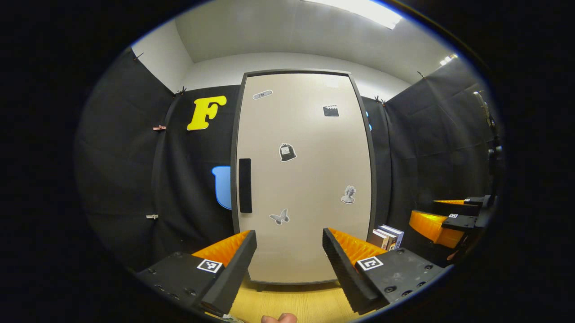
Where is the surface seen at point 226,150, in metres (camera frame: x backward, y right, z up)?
(-0.844, -0.370, 0.085)

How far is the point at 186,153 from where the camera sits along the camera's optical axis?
31.77 inches

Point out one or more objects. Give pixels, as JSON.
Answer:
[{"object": "light wooden table", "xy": [292, 300]}]

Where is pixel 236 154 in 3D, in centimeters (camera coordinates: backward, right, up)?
(-36.9, -13.3, 2.5)

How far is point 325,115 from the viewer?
0.374 meters

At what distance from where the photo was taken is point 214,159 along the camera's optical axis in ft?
2.705

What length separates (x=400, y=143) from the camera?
0.977m

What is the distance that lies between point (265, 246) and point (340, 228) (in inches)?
8.22

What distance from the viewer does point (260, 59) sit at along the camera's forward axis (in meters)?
1.068

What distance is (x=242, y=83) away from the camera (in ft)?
1.376

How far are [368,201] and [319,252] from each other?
207 millimetres

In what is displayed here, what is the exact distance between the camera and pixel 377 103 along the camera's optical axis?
109.6 cm

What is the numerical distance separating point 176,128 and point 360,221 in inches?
48.72

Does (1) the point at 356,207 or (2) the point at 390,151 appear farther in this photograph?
(2) the point at 390,151

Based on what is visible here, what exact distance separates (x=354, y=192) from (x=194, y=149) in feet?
3.112

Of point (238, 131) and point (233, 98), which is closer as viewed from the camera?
point (238, 131)

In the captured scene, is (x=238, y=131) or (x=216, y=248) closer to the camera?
(x=216, y=248)

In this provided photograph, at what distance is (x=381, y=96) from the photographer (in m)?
1.122
